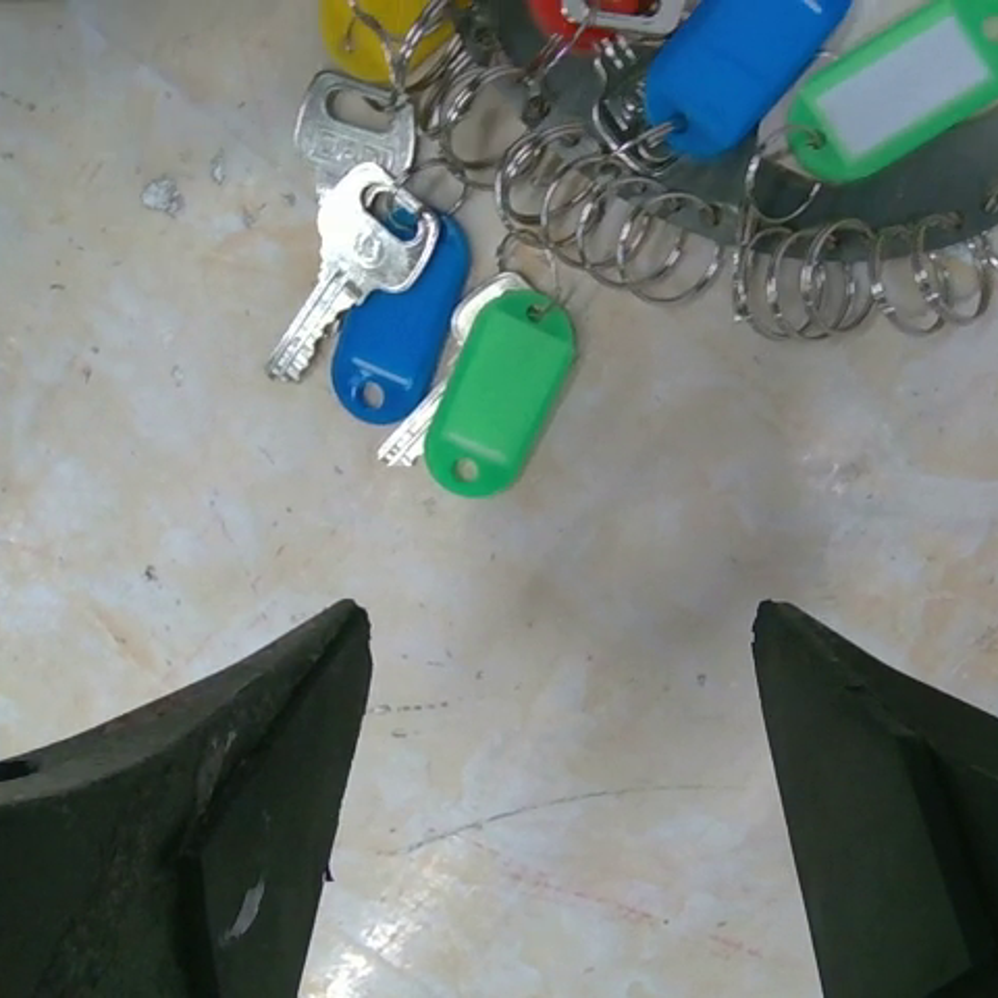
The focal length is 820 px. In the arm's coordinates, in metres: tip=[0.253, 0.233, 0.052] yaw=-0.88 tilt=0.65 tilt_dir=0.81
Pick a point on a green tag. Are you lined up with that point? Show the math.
Green tag: pixel (516, 358)
Spot straight below the gripper: (586, 551)
Offset right in the image ≈ -0.014 m
Offset up in the image ≈ 0.044 m
Image right, in the arm's axes = (cos(yaw), sin(yaw)) = (cos(-0.88), sin(-0.88)) = (0.637, -0.771)
Image up, in the arm's axes = (-sin(yaw), cos(yaw)) = (0.771, 0.637)
Move = offset right × image right + offset up × image up = -0.014 × (0.637, -0.771) + 0.044 × (0.771, 0.637) = (0.025, 0.039) m
New position = tip + move = (0.253, 0.233) + (0.025, 0.039) = (0.278, 0.272) m
Distance to move = √(0.025² + 0.039²) = 0.046 m
Lined up (within 0.02 m)? 0.046 ≥ 0.02, so no
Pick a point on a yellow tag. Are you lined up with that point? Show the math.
Yellow tag: pixel (354, 46)
Spot straight below the gripper: (586, 551)
Offset right in the image ≈ -0.047 m
Offset up in the image ≈ 0.106 m
Image right, in the arm's axes = (cos(yaw), sin(yaw)) = (cos(-0.88), sin(-0.88)) = (0.637, -0.771)
Image up, in the arm's axes = (-sin(yaw), cos(yaw)) = (0.771, 0.637)
Move = offset right × image right + offset up × image up = -0.047 × (0.637, -0.771) + 0.106 × (0.771, 0.637) = (0.052, 0.104) m
New position = tip + move = (0.253, 0.233) + (0.052, 0.104) = (0.305, 0.337) m
Distance to move = √(0.052² + 0.104²) = 0.116 m
Lined up (within 0.02 m)? 0.116 ≥ 0.02, so no
